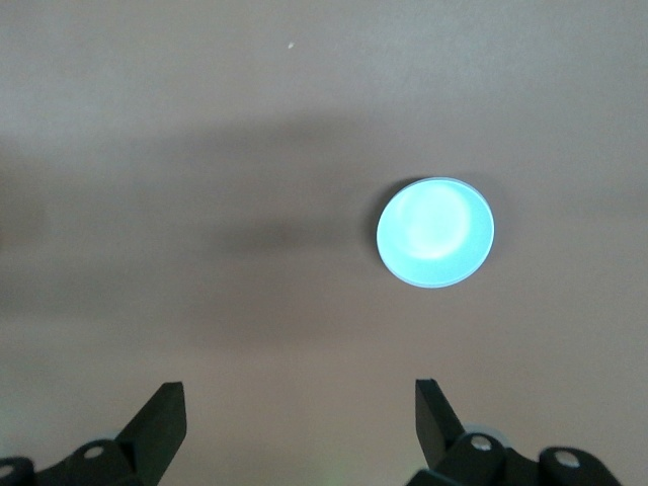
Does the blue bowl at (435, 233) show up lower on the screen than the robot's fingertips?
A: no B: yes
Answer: A: no
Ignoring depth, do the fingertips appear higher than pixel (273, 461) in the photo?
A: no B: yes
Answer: B: yes
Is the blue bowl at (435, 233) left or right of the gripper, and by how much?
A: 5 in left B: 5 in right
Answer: B: 5 in right
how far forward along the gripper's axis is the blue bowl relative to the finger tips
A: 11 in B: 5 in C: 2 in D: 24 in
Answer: A: 11 in
